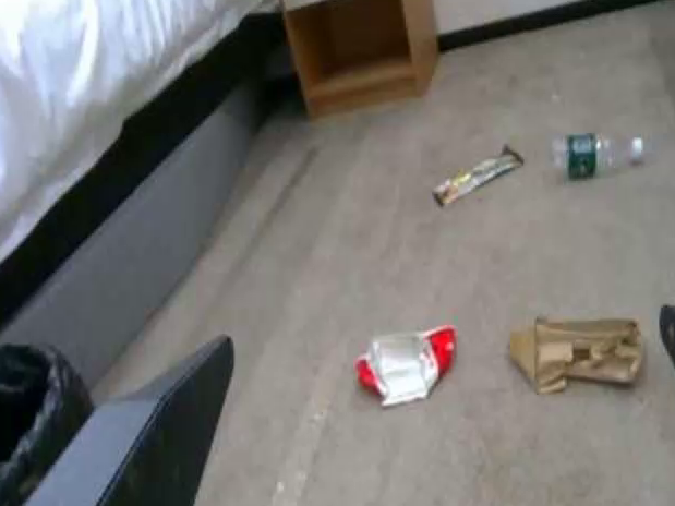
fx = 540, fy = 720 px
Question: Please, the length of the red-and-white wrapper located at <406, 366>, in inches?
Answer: roughly 5.8 inches

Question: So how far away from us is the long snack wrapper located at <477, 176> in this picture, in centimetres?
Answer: roughly 119.8 centimetres

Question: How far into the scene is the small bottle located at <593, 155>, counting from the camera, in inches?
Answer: roughly 41.6 inches

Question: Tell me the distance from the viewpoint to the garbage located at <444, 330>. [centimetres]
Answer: roughly 83.6 centimetres

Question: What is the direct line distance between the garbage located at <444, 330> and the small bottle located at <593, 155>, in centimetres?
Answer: roughly 45.1 centimetres

